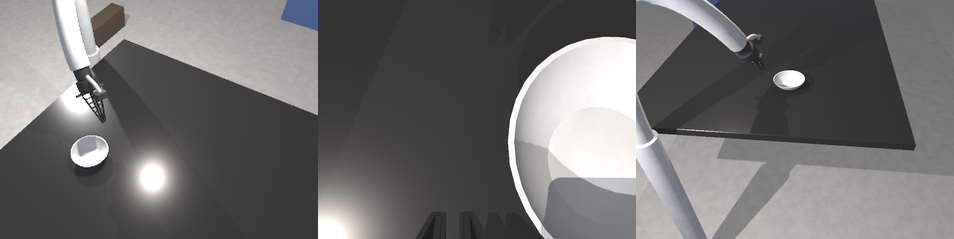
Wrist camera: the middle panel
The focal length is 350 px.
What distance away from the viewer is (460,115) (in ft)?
0.658

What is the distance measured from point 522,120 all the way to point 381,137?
0.078 metres

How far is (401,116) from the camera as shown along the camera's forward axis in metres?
0.195

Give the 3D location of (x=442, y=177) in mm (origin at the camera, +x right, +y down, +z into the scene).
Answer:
(-19, 32, 188)

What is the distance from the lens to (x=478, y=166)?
193 mm

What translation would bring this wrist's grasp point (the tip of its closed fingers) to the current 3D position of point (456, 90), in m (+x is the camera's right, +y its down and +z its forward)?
(-0.004, -0.050, 0.098)

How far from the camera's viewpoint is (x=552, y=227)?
167 millimetres

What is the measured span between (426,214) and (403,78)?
79 millimetres

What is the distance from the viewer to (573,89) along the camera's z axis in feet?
0.664

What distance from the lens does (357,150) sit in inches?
7.31

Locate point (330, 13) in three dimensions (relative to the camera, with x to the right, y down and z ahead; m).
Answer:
(-0.090, -0.065, 0.209)

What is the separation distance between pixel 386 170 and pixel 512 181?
2.74 inches

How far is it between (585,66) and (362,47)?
13.1 centimetres

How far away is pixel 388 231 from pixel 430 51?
0.106 metres

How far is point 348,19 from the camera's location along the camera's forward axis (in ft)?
0.687

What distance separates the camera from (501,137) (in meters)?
0.200

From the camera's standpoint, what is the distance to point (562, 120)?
0.204 meters

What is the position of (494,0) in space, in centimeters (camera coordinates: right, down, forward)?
(1.1, -7.9, 22.9)

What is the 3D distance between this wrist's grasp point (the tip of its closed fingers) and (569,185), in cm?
10.4

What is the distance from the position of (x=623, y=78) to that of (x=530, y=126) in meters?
0.066
